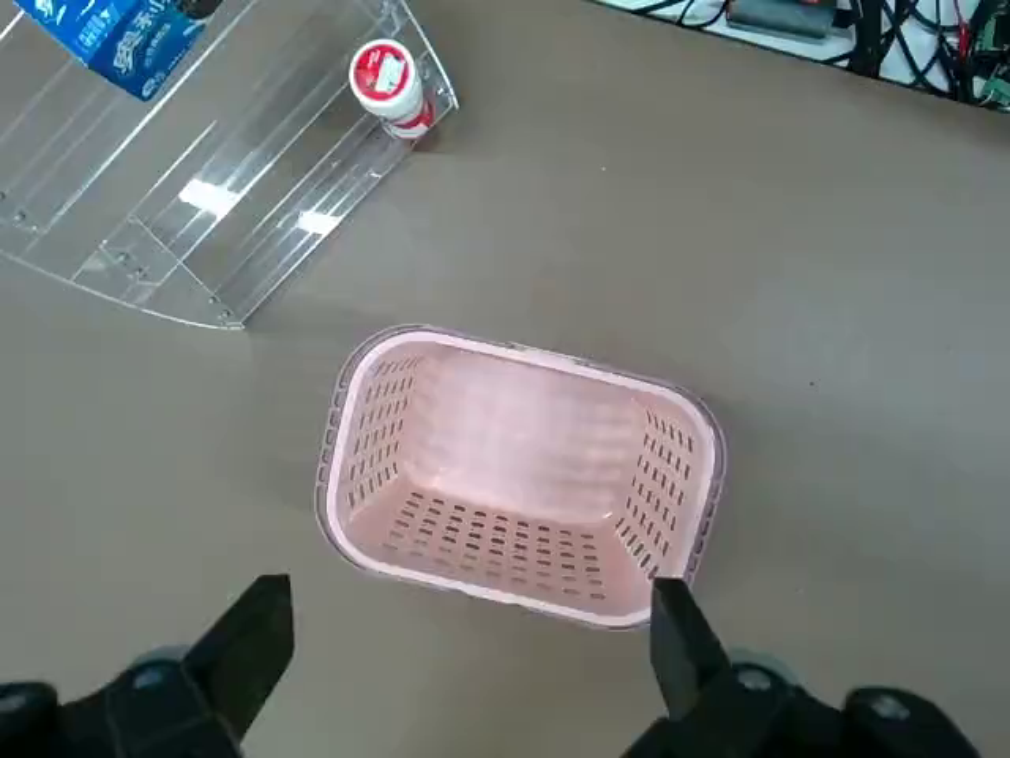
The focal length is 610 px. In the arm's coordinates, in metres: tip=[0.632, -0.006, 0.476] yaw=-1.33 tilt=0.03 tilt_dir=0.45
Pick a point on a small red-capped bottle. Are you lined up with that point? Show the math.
Small red-capped bottle: pixel (387, 87)
Spot straight below the gripper: (510, 394)
Gap right in the image ~ -0.095 m
Gap up in the image ~ 0.259 m
Image right, in the arm's axes = (cos(yaw), sin(yaw)) = (cos(-1.33), sin(-1.33)) = (0.238, -0.971)
Image up, in the arm's axes = (-sin(yaw), cos(yaw)) = (0.971, 0.238)
Move = gap right * image right + gap up * image up = -0.095 * (0.238, -0.971) + 0.259 * (0.971, 0.238) = (0.229, 0.154) m
Target = tip + move = (0.632, -0.006) + (0.229, 0.154) = (0.861, 0.148) m
Length of the move = sqrt(0.229**2 + 0.154**2) = 0.276 m
Lined up (within 0.02 m)? 0.276 >= 0.02, so no
